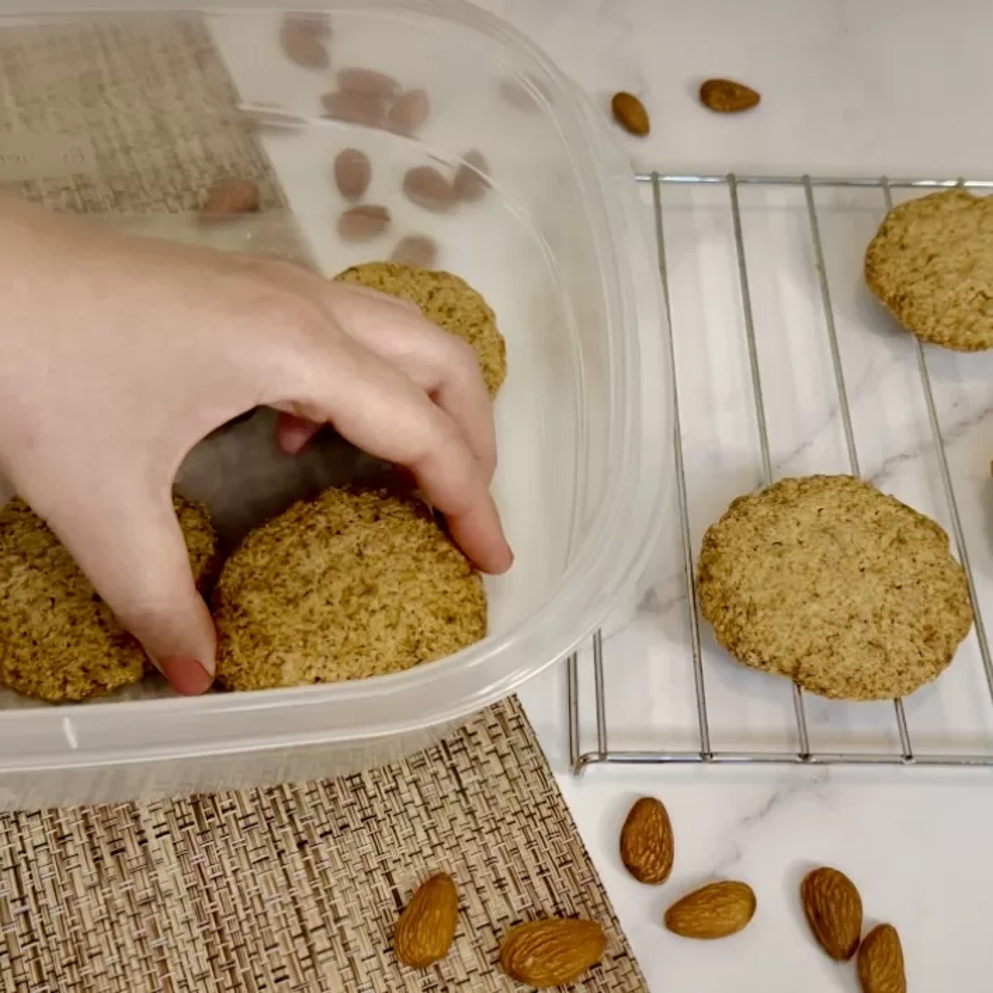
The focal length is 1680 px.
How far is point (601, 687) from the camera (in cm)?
41.2
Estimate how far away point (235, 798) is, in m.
0.390
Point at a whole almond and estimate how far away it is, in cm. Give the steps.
Pixel: (833, 912)
Endpoints: (820, 867), (846, 961)
Size in pixels = √((846 - 820)² + (961 - 867)²) = 98 px
Physical size ≈ 2.2 cm
Distance = focal length × physical size / size in pixels = 1680 × 2.2 / 98 = 37.7 cm
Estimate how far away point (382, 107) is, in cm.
45.5
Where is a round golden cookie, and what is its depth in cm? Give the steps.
Pixel: (834, 589)
Endpoints: (702, 547), (967, 631)
Size in pixels = √((967 - 702)² + (631 - 547)²) = 278 px
Physical size ≈ 6.6 cm
Distance = focal length × physical size / size in pixels = 1680 × 6.6 / 278 = 39.9 cm
